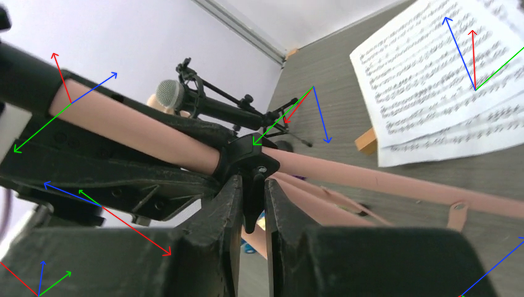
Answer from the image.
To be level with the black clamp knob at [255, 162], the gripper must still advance 9 mm.
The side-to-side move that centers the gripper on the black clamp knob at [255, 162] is 1 mm right.
